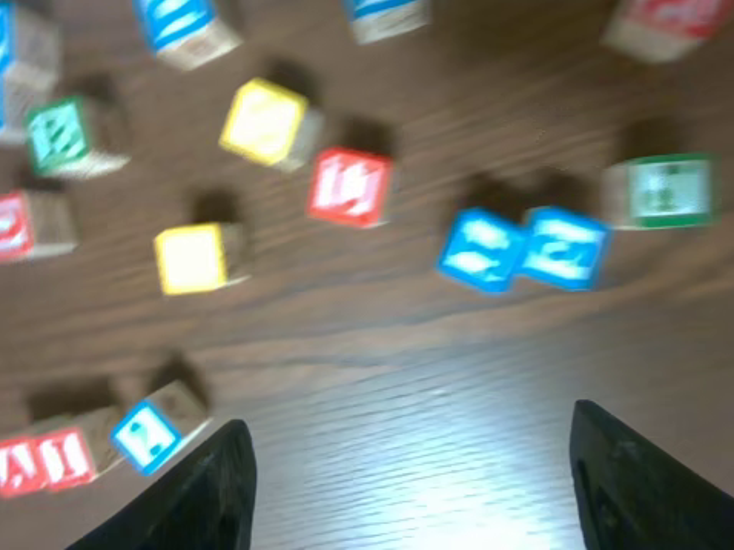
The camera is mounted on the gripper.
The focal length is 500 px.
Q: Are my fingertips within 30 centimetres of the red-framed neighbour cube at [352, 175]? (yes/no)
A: yes
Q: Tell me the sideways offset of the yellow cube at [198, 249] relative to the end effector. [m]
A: left by 0.096 metres
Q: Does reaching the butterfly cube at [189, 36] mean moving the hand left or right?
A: left
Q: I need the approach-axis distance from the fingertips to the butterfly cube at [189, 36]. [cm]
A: 18.2 centimetres
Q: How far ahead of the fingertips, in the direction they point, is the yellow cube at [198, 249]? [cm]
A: 14.9 centimetres
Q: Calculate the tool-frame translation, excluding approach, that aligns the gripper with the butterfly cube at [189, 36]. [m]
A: left by 0.098 metres, then up by 0.075 metres
